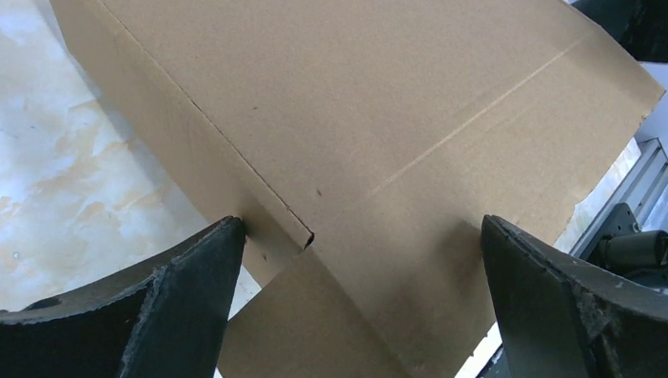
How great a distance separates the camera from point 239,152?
5.46 inches

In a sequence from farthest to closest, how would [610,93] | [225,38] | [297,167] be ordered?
[610,93], [225,38], [297,167]

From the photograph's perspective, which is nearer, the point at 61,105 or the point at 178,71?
the point at 178,71

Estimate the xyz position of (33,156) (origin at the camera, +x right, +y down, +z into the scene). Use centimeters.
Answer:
(-15.3, -1.7, 21.8)

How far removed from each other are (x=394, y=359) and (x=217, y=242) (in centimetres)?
6.2

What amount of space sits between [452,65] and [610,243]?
39.2 centimetres

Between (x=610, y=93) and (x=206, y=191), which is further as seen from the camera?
(x=610, y=93)

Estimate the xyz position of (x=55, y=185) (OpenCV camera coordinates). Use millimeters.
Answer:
(-143, -2, 220)

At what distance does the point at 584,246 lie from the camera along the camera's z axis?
1.503 feet

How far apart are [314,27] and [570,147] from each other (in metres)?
0.13

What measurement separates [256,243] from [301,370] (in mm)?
49

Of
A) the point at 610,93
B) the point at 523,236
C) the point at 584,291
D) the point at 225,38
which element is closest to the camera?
the point at 584,291

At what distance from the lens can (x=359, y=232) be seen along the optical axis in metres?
0.13

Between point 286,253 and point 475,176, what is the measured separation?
78 mm

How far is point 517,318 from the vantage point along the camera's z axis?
114 mm

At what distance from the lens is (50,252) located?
214mm

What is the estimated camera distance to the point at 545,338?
0.315 ft

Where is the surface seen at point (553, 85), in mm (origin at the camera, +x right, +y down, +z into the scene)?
(114, -54, 204)

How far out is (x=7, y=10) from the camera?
0.23 m

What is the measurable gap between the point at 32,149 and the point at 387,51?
0.19 m

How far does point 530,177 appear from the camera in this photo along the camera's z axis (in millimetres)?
168

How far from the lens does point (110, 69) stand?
189 mm
